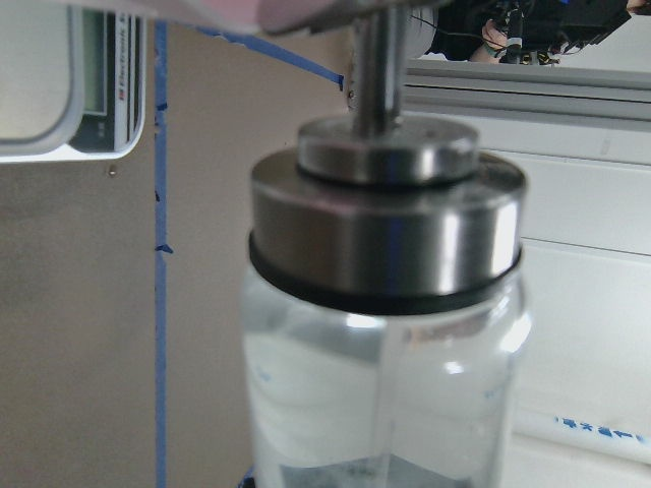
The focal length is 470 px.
what depth is the spot at pixel (217, 47) at
[1] 3.0 inches
[2] 11.7 inches
[3] 5.9 inches
[4] 1.5 inches
2

Compare the spot at pixel (42, 312) with the spot at pixel (213, 131): which one is closer to the camera?
[1] the spot at pixel (213, 131)
[2] the spot at pixel (42, 312)
2

So how far away from us is the spot at pixel (223, 163) in this picture?
[1] 12.9 inches
[2] 6.2 inches
1

Depth estimate for the spot at pixel (84, 208), please.
[1] 8.4 inches
[2] 16.4 inches
[3] 63.0 inches
[4] 32.1 inches
1

